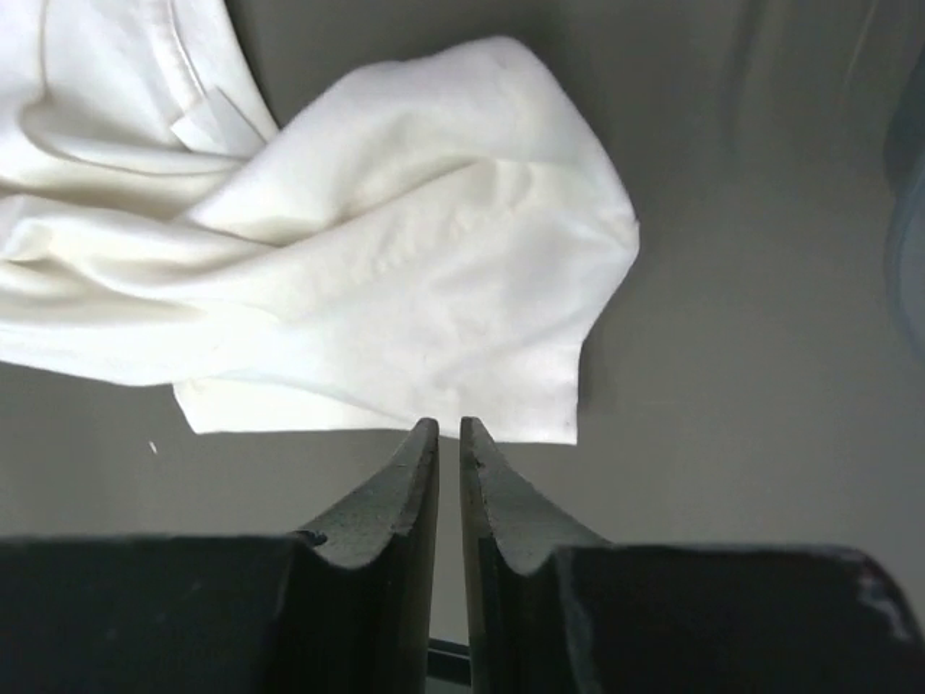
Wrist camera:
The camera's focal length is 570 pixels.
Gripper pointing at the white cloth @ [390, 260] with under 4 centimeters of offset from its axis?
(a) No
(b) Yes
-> b
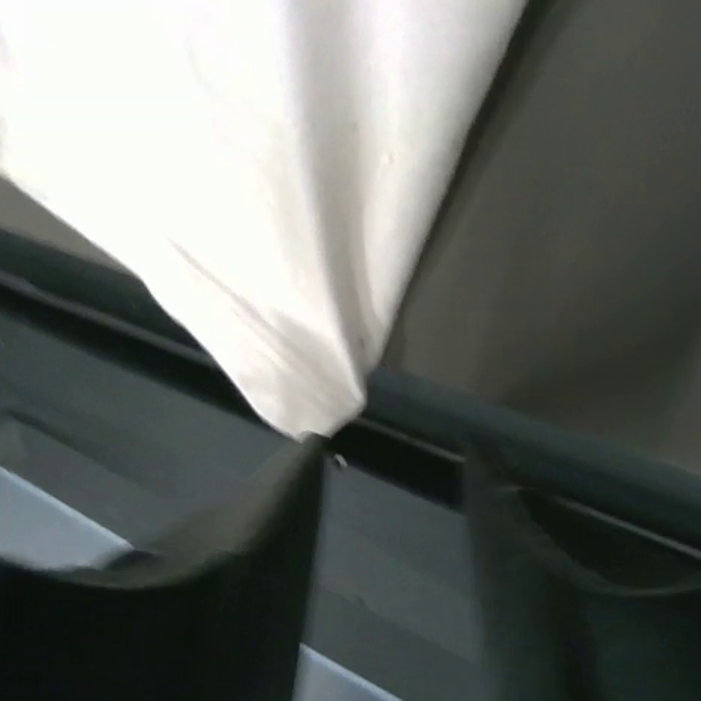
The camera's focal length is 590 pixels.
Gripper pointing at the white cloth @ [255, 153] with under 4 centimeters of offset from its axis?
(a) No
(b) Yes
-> a
